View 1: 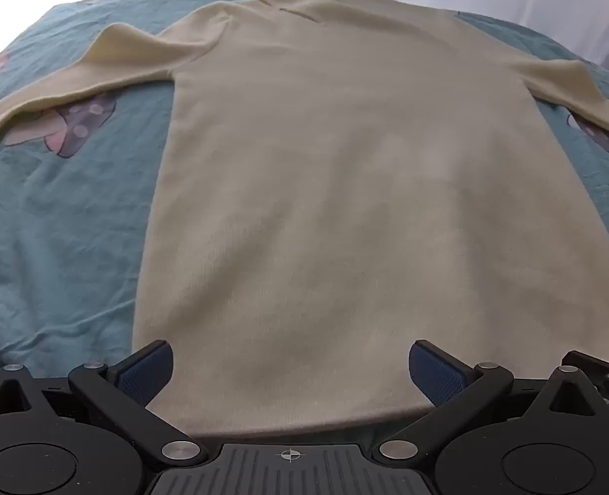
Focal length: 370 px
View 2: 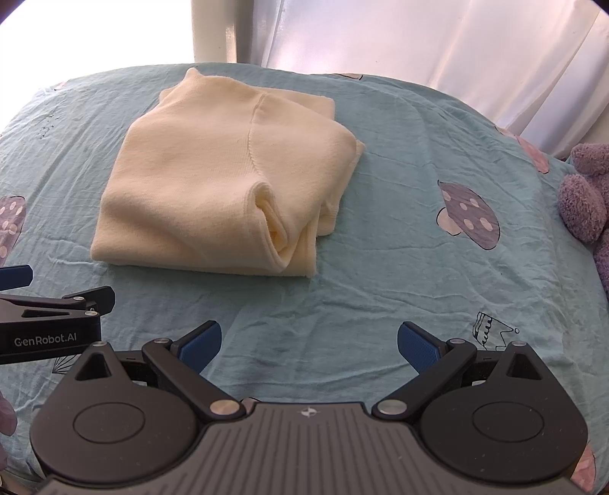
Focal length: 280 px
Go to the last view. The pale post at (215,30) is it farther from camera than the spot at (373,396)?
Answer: yes
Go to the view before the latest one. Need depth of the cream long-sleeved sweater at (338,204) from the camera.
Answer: 24.4 centimetres
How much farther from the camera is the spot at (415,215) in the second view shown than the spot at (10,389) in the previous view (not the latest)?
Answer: 20.6 centimetres
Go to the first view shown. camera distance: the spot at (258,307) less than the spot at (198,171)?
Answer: yes
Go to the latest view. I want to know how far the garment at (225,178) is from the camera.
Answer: 20.5 centimetres
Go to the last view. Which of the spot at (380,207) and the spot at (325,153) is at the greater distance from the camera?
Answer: the spot at (380,207)
